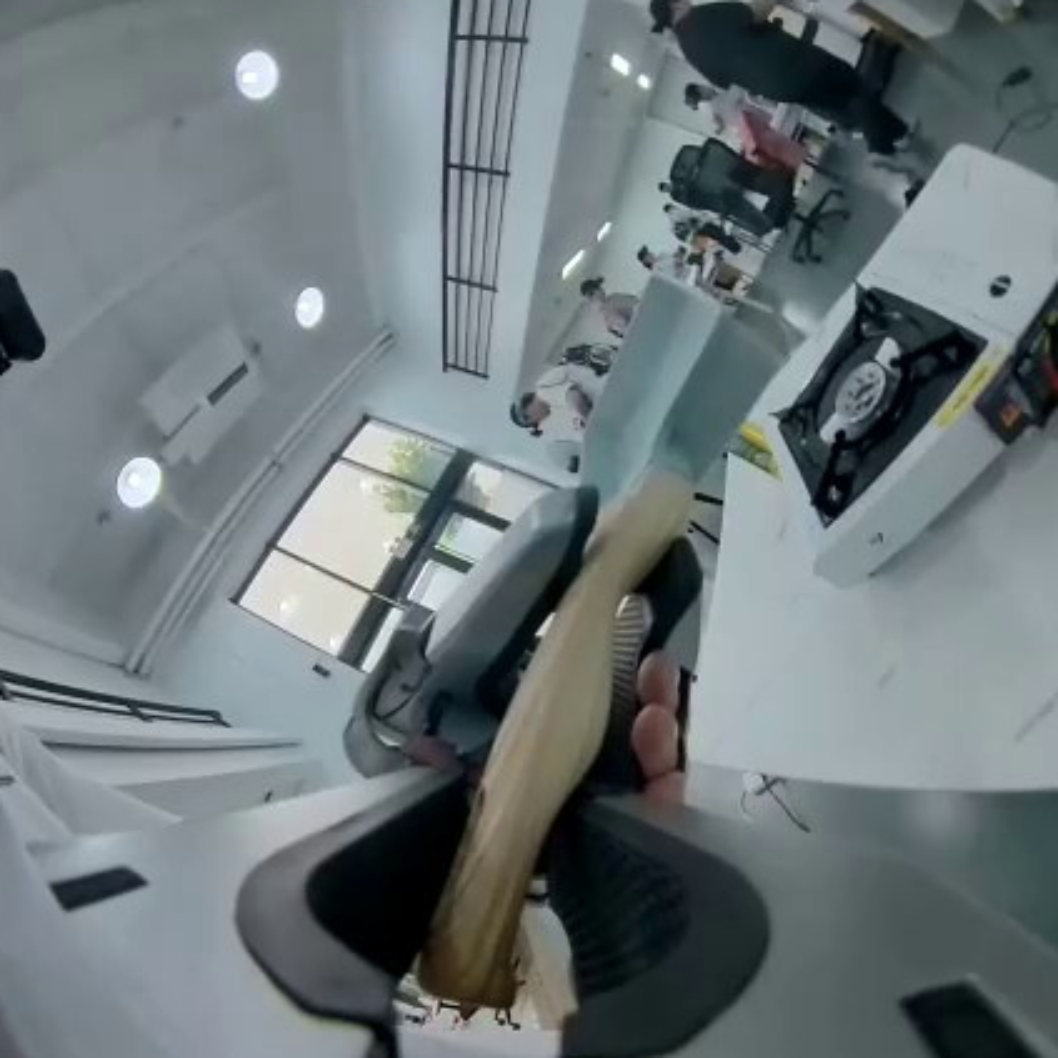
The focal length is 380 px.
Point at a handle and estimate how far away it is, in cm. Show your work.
Location: (556, 724)
Edges: (507, 716), (596, 749)
Size in pixels = sqrt((596 - 507)^2 + (749 - 716)^2) = 95 px
Real size: about 2.4 cm
Depth = focal length * real size / size in pixels = 380 * 2.4 / 95 = 9.6 cm
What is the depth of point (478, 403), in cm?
549.8
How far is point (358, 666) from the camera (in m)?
4.190
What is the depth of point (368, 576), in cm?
459.6
